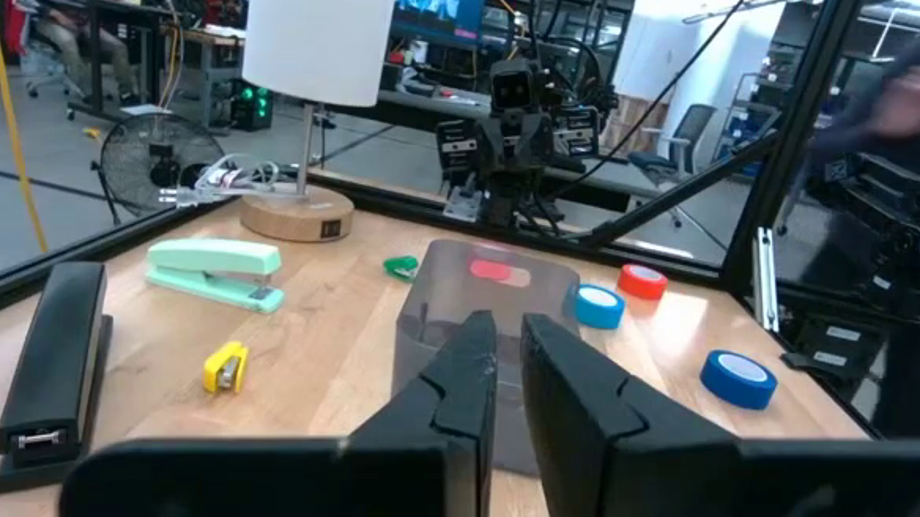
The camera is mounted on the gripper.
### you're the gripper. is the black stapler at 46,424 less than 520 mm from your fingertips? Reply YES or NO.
YES.

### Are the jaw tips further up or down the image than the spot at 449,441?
Up.

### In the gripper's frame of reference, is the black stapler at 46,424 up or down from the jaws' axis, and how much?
Down: 11.7 cm.

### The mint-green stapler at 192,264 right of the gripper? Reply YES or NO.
NO.

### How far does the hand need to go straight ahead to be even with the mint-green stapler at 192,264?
30.9 cm.

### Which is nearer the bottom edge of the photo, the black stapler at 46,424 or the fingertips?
The black stapler at 46,424.

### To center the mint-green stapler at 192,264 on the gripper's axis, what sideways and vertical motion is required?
Left: 24.1 cm, down: 11.5 cm.

